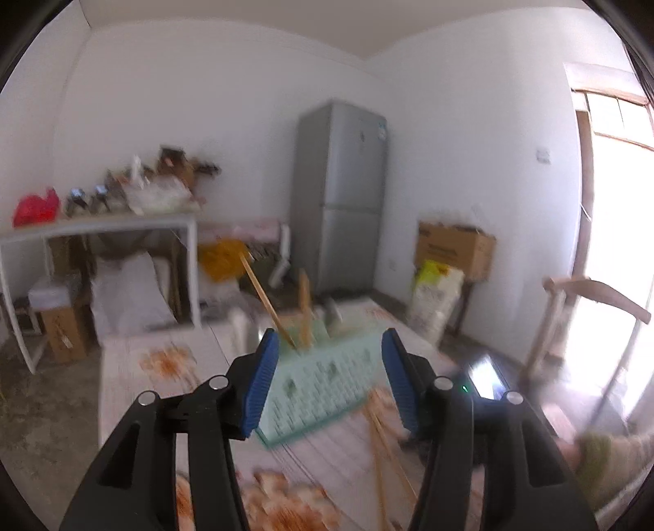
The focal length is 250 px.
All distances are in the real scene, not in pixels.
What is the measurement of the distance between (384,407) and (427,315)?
105.5 centimetres

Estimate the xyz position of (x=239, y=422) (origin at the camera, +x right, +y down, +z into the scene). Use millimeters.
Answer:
(-26, 44, 62)

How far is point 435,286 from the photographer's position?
134.7 centimetres

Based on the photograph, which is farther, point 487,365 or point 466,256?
point 466,256

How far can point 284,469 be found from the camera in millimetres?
227

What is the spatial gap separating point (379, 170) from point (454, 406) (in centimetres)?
219.2

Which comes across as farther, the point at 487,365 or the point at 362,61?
the point at 362,61

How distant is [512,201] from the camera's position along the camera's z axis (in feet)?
3.998

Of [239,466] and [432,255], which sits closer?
[239,466]

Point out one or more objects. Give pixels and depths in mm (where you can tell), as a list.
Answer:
- wooden chair [599, 291]
- cluttered white side table [102, 225]
- grey fridge [339, 196]: 1881 mm

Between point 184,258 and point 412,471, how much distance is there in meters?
1.709

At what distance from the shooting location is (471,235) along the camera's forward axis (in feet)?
4.099

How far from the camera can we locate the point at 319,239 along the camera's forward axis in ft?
6.350

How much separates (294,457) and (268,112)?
2.442m

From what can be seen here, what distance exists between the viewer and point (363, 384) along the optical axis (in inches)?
13.26

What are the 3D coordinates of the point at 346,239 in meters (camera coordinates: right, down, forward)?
(0.158, -0.291, 2.027)

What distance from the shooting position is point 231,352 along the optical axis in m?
0.448

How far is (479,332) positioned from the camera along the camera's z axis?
1.483 metres
